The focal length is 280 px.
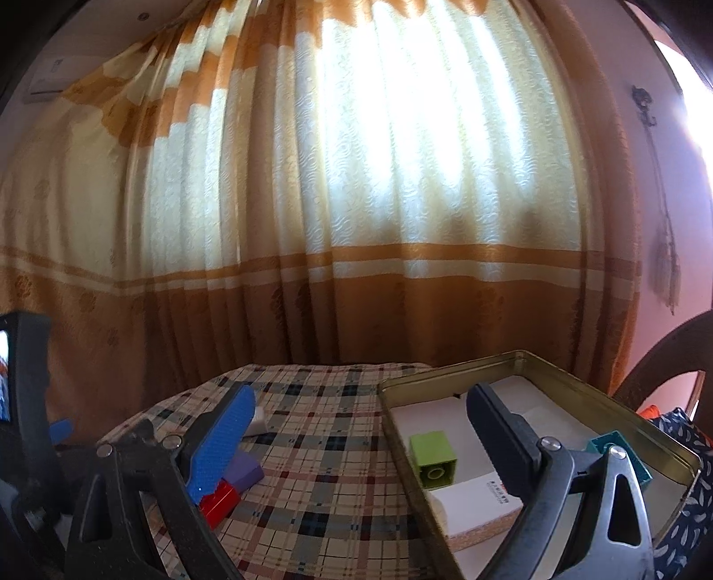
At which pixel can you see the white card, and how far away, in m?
(484,498), 0.136 m

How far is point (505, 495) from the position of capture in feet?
0.44

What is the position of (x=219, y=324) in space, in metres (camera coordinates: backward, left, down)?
(-0.794, 0.448, 0.052)

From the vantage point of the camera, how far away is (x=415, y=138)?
18.06 inches

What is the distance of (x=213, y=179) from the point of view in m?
0.70

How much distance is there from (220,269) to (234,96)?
1.827ft

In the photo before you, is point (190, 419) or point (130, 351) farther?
point (130, 351)

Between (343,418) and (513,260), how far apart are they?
41.1 centimetres

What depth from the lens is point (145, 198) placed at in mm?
914

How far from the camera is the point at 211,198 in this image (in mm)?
720

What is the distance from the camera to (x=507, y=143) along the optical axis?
0.43 meters

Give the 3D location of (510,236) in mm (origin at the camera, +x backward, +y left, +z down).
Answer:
(-452, -284, -135)

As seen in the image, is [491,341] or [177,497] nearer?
[177,497]

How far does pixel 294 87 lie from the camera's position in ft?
1.73

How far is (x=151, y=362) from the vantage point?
0.96m

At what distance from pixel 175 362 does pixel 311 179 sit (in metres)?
0.99

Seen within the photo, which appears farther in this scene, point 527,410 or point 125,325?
point 125,325

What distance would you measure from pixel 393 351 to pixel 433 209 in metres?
0.31
